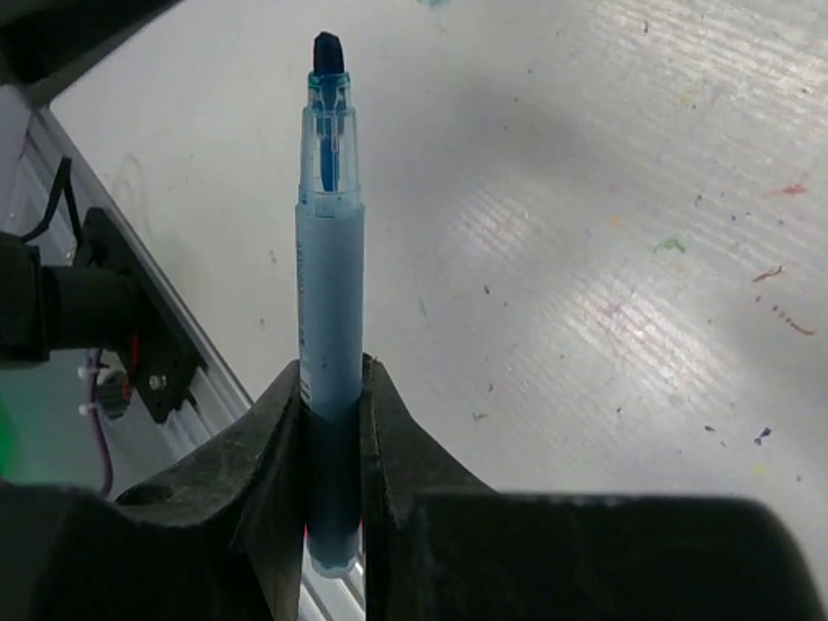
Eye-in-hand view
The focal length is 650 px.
The length of the blue pen at x=330, y=212 is what?
(a) 99 mm
(b) 643 mm
(c) 344 mm
(d) 184 mm
a
the blue pen at x=330, y=212, width
10 mm
Depth estimate for the blue pen at x=330, y=212, please.
(a) 48 mm
(b) 100 mm
(c) 209 mm
b
